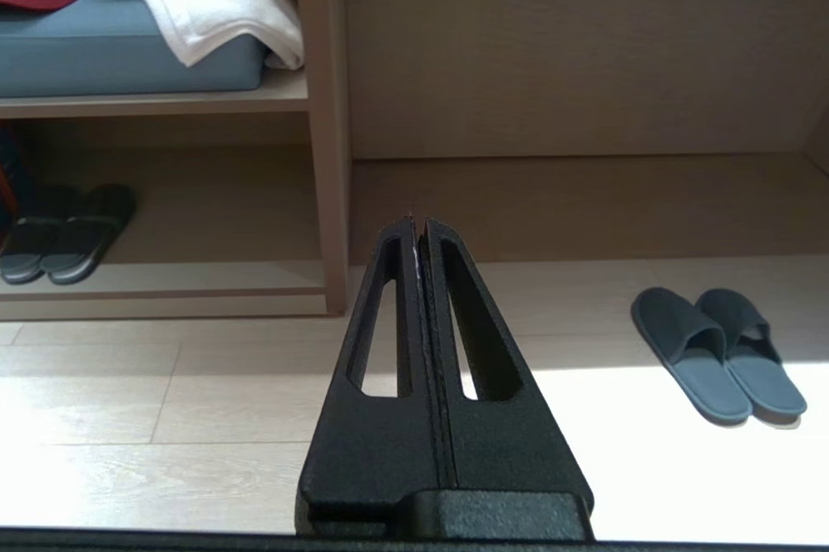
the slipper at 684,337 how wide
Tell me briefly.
Somewhere near 4.1 inches.

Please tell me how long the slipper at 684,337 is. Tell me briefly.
Probably 10.3 inches.

